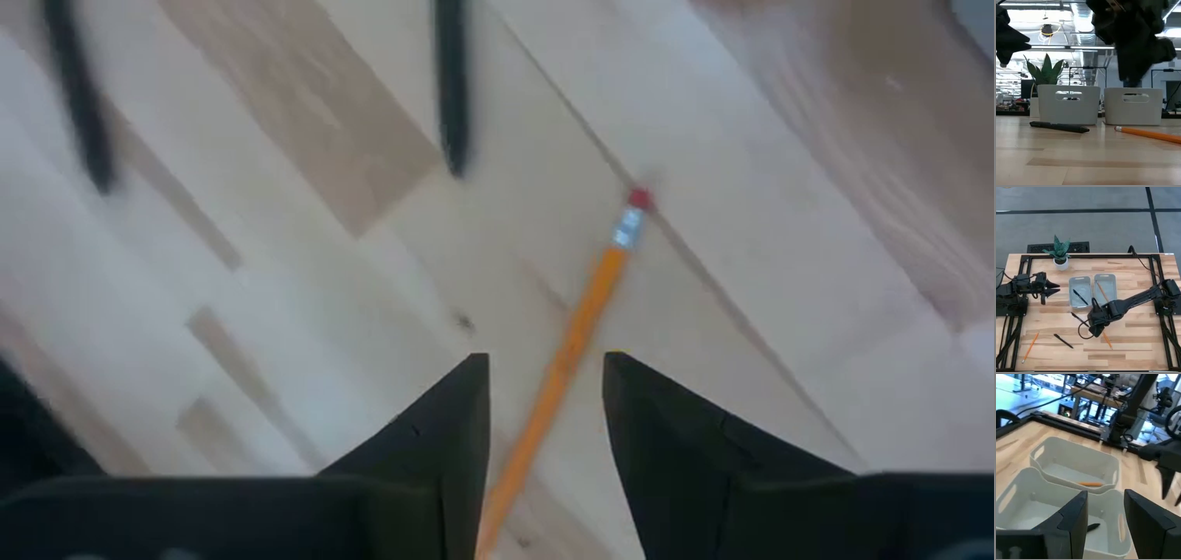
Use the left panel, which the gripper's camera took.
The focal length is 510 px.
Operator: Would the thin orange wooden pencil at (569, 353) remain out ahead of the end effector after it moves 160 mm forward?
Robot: no
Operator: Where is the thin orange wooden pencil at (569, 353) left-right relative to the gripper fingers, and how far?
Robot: 14 mm to the right.
